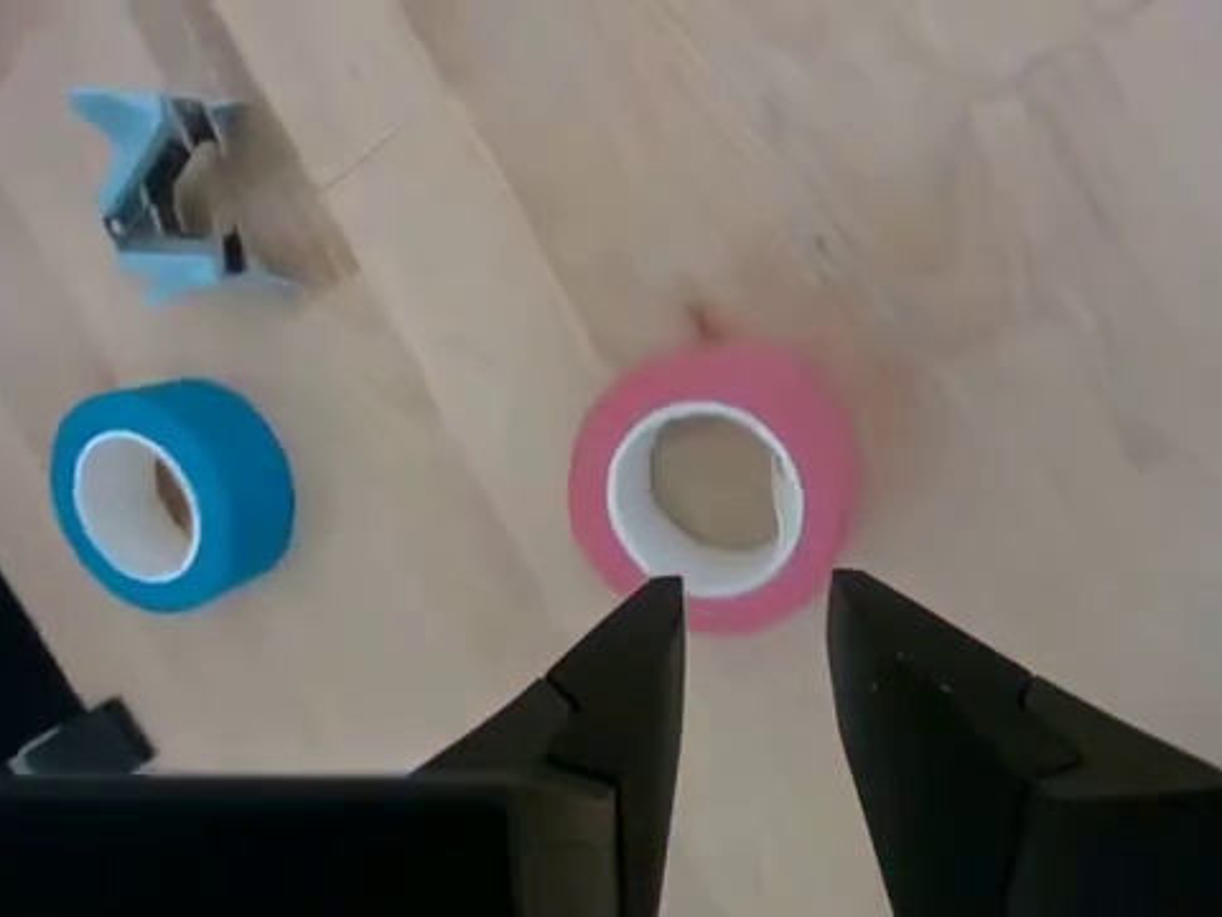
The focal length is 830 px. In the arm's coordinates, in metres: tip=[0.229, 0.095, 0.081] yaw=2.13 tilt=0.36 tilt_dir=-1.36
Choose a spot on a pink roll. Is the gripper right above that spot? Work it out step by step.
Pink roll: at (739, 383)
Spot straight below the gripper: (828, 491)
Error right in the picture ≈ -0.019 m
Error up in the picture ≈ 0.020 m
Picture right, in the arm's axes = (cos(yaw), sin(yaw)) = (cos(2.13), sin(2.13)) = (-0.531, 0.848)
Picture up, in the arm's axes = (-sin(yaw), cos(yaw)) = (-0.848, -0.531)
Move = error right × picture right + error up × picture up = -0.019 × (-0.531, 0.848) + 0.020 × (-0.848, -0.531) = (-0.007, -0.027) m
New position = tip + move = (0.229, 0.095) + (-0.007, -0.027) = (0.222, 0.068) m
Length of the move = √((-0.007)² + (-0.027)²) = 0.028 m
Lined up (within 0.02 m)? 0.028 ≥ 0.02, so no
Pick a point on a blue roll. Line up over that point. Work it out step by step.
Blue roll: at (192, 431)
Spot straight below the gripper: (828, 491)
Error right in the picture ≈ -0.161 m
Error up in the picture ≈ 0.003 m
Picture right, in the arm's axes = (cos(yaw), sin(yaw)) = (cos(2.13), sin(2.13)) = (-0.531, 0.848)
Picture up, in the arm's axes = (-sin(yaw), cos(yaw)) = (-0.848, -0.531)
Move = error right × picture right + error up × picture up = -0.161 × (-0.531, 0.848) + 0.003 × (-0.848, -0.531) = (0.083, -0.138) m
New position = tip + move = (0.229, 0.095) + (0.083, -0.138) = (0.312, -0.043) m
Length of the move = √(0.083² + (-0.138)²) = 0.161 m
Lined up before moving (within 0.02 m)? 0.161 ≥ 0.02, so no
